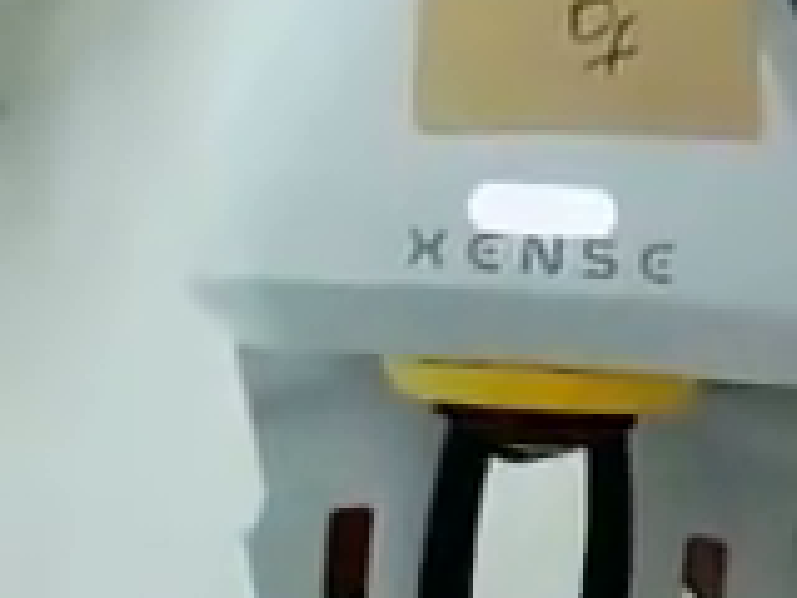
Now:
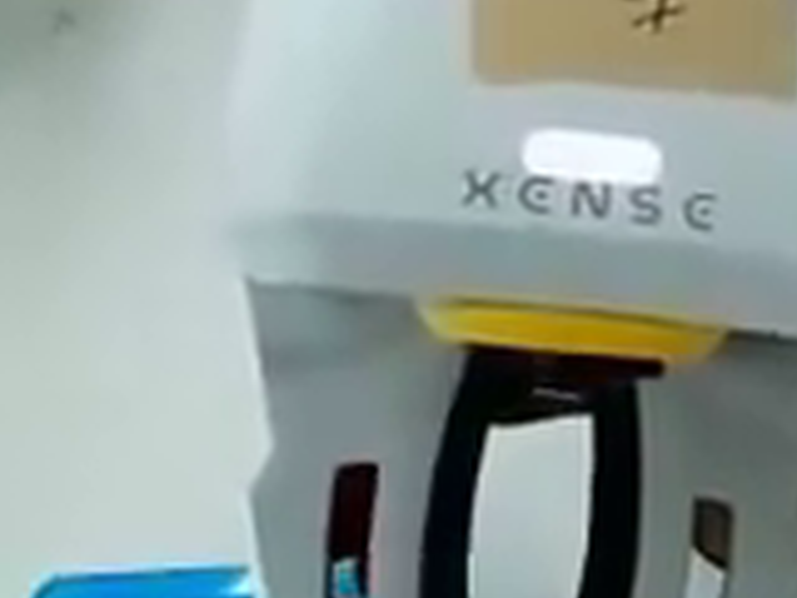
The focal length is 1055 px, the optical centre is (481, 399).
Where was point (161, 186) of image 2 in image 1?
[101, 286]
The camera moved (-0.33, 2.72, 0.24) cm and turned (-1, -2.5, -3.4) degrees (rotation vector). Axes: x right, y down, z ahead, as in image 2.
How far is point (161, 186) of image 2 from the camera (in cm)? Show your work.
Match in image 1: (101, 286)
Lens distortion: too large to triangulate
Depth by eye ≈ 43.7 cm
